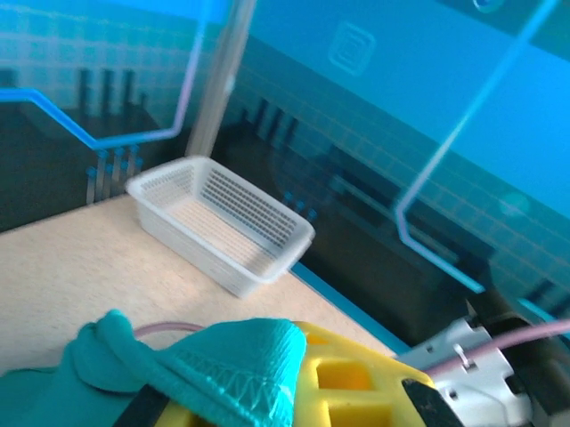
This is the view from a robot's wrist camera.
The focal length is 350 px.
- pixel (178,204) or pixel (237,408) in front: Pixel (237,408)
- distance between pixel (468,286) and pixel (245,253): 47.0cm
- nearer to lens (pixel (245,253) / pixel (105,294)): Pixel (105,294)
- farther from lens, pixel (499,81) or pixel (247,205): Pixel (247,205)
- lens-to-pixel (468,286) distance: 67.6cm
